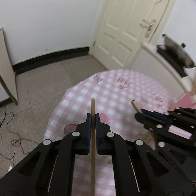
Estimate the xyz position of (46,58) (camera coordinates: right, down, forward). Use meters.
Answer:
(-0.781, -0.601, 1.174)

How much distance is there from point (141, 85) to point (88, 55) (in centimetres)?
148.2

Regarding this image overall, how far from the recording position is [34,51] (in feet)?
3.16

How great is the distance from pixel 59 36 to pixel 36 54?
43.5cm

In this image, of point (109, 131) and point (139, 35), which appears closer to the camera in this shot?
point (109, 131)

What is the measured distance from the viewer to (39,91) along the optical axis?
0.91m

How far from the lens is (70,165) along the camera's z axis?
0.05 meters

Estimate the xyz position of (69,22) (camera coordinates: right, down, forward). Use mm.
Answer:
(-385, -1028, 931)

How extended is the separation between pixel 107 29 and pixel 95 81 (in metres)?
1.29

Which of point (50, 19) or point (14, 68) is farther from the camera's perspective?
point (14, 68)

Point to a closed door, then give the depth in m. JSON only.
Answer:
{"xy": [122, 37], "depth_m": 0.996}

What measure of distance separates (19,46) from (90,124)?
134.8cm

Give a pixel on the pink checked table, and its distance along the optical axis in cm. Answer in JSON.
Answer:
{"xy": [108, 90], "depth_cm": 23.8}

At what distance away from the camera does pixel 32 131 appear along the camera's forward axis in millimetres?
667

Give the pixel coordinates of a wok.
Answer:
(178, 55)

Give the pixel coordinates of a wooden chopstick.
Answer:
[93, 105]

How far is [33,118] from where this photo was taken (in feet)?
2.40

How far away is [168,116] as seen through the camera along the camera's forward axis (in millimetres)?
110

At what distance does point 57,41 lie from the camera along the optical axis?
1080 millimetres

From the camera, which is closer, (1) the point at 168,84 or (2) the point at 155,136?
(2) the point at 155,136

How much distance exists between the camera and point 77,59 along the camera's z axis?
1.42 meters
